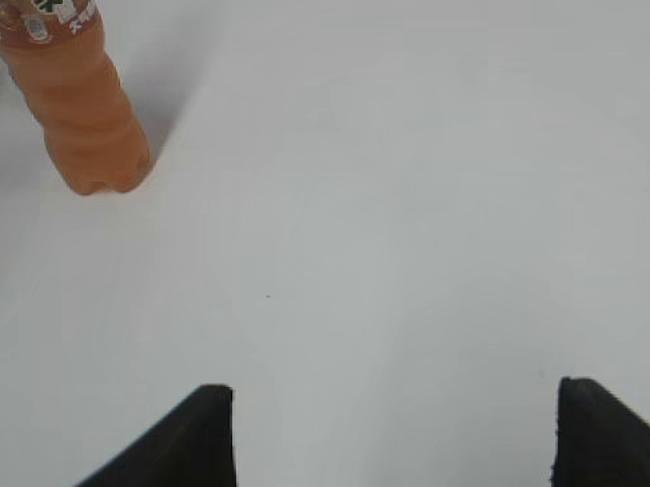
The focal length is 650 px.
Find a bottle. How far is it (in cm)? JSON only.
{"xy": [48, 40], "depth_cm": 32.5}
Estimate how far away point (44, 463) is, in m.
0.340
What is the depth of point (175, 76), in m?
0.532
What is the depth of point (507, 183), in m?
0.487
